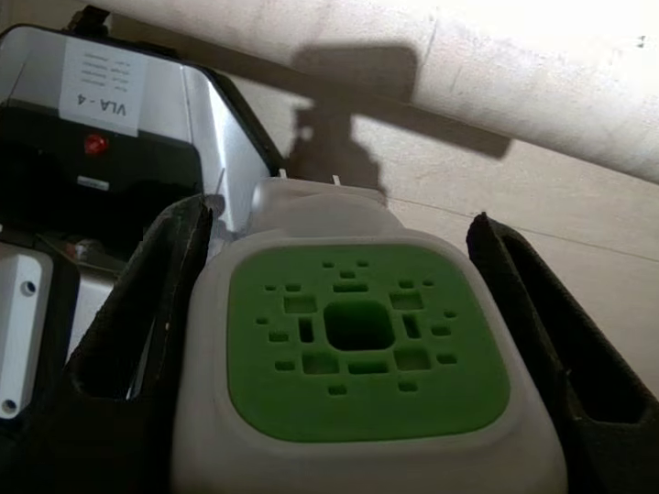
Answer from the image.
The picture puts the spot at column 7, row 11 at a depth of 884 millimeters.
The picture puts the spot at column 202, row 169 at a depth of 791 millimeters.
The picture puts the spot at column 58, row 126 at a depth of 750 millimeters.
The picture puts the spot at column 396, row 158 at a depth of 932 millimeters.
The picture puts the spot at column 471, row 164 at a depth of 935 millimeters.
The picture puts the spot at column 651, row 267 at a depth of 990 millimeters.
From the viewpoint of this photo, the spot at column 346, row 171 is 944 millimeters away.
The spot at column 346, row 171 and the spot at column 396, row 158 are 80 millimeters apart.
